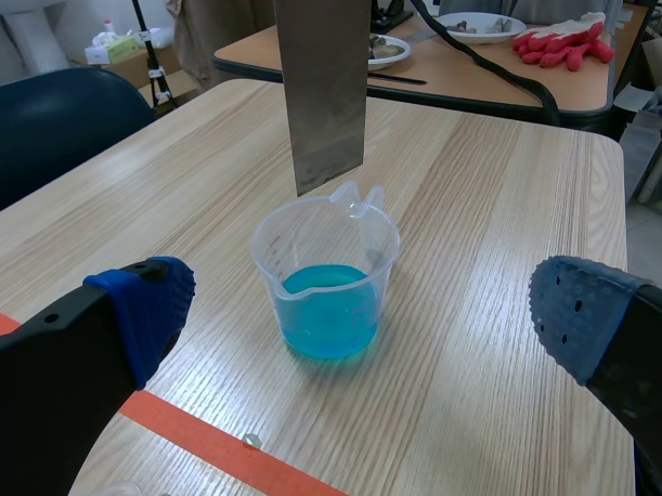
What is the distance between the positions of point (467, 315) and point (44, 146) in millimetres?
577

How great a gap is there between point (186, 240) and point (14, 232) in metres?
0.188

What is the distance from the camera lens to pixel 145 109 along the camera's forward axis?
655mm

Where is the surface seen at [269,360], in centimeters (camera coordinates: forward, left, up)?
(30.5, 4.4, -8.1)

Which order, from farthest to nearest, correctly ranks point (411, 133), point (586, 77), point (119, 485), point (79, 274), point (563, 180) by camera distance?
point (586, 77)
point (411, 133)
point (563, 180)
point (79, 274)
point (119, 485)

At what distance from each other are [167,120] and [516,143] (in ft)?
1.600

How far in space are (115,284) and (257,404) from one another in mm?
219

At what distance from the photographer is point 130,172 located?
0.516 m

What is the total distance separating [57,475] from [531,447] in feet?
0.849

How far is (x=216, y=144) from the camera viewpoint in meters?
0.563

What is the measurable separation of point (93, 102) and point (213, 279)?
414 millimetres

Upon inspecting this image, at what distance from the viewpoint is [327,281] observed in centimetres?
34.0

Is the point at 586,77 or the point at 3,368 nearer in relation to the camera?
the point at 3,368

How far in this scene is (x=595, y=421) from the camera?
0.858 ft

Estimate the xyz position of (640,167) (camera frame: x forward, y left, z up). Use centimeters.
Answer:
(173.7, -126.8, 33.0)

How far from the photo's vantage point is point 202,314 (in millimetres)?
340

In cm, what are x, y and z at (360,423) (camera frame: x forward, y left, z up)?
(26.6, -1.8, -11.2)

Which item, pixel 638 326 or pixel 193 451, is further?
pixel 193 451

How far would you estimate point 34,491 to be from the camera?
0.214 feet

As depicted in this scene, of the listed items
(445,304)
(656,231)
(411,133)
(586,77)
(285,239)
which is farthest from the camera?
(656,231)

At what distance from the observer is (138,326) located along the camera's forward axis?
0.291 feet

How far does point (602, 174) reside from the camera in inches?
18.64

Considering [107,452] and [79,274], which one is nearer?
[107,452]
